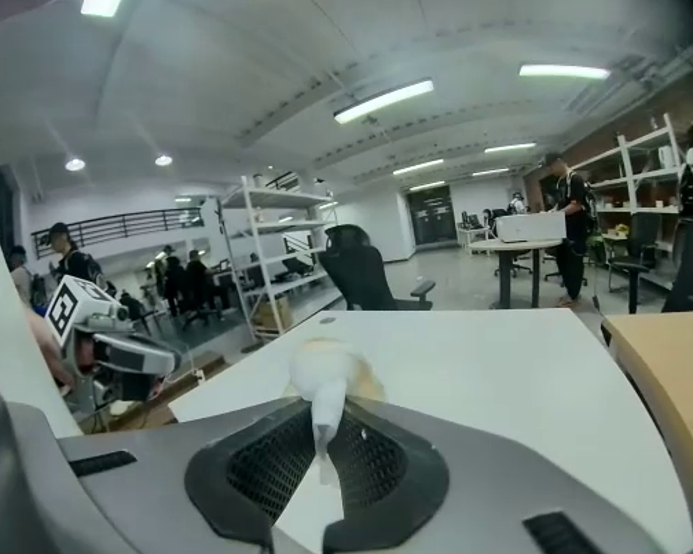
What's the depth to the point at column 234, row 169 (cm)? The depth is 338.3 cm.
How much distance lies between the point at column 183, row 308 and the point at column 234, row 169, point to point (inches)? Straight line: 106.2 in.
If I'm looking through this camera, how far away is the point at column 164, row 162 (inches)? Depth: 91.2 in.
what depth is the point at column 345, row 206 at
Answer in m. The point at column 345, row 206 sits about 5.763 m away.
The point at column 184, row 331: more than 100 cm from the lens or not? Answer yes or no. Yes
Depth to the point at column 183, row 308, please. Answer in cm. Its depth is about 276.8 cm.
